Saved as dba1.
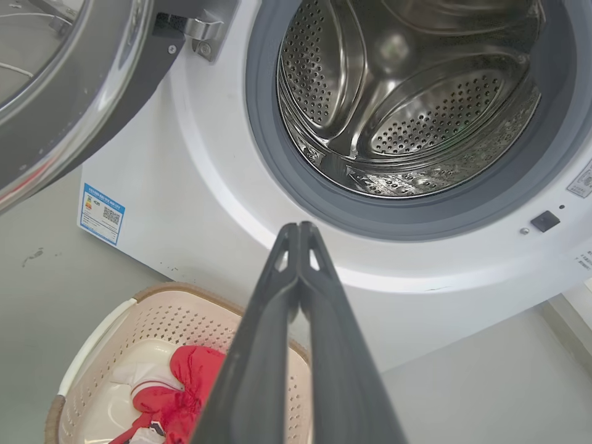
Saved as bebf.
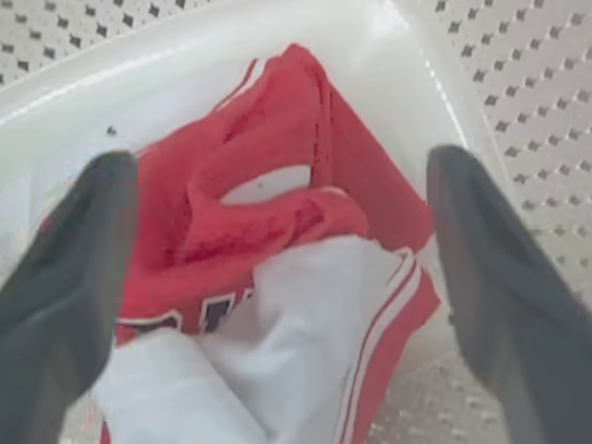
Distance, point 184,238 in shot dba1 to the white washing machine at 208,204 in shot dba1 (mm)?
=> 91 mm
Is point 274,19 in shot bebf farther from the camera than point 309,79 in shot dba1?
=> no
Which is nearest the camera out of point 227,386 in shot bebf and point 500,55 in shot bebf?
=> point 227,386 in shot bebf
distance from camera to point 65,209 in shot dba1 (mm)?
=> 551 mm
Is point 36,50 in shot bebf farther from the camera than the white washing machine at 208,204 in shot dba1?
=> no
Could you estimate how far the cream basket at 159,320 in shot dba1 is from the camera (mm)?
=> 460 mm
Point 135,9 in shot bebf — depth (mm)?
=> 316 mm
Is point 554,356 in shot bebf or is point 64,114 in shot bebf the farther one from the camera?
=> point 64,114 in shot bebf
